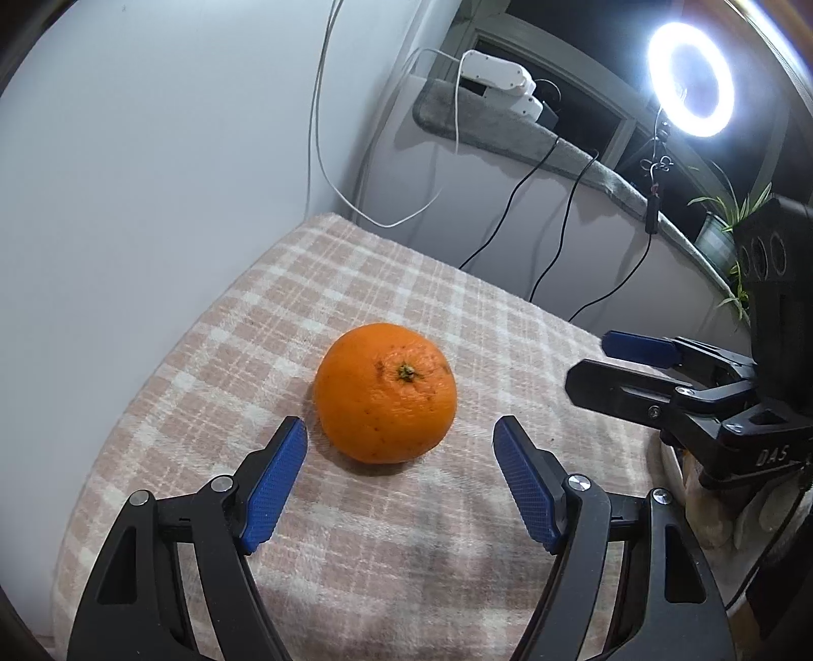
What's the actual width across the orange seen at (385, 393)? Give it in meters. 0.068 m
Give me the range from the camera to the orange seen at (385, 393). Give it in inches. 5.1 in
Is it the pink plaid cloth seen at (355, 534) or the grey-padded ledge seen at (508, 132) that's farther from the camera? the grey-padded ledge
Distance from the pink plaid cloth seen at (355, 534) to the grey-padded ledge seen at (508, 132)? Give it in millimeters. 479 mm
